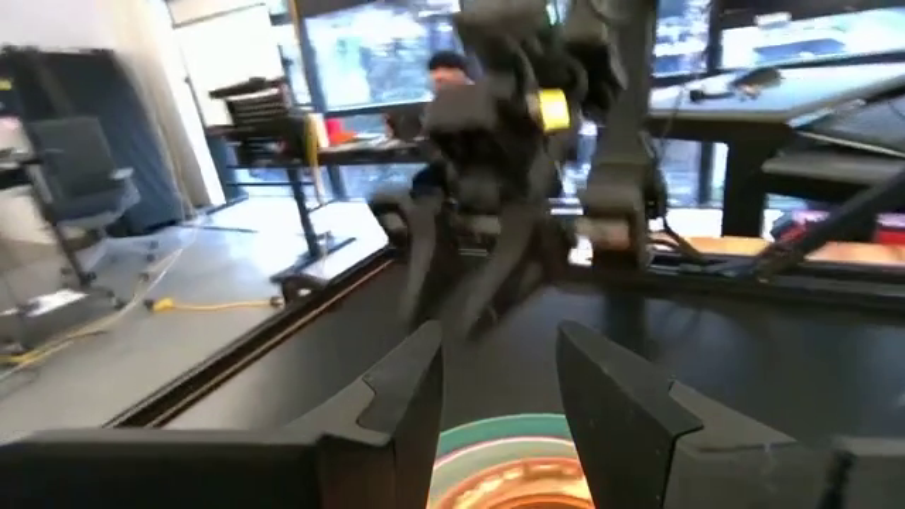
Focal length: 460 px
distance camera the orange dish located at x=509, y=478
(1) 49.2 centimetres
(2) 28.5 centimetres
2
Before grasping the orange dish located at x=509, y=478, should you move the gripper right?
(1) Yes
(2) No
1
how far up or down should you move the gripper, in its own frame, to line up on the orange dish located at x=509, y=478?
(1) 17.1 centimetres up
(2) 17.1 centimetres down
2
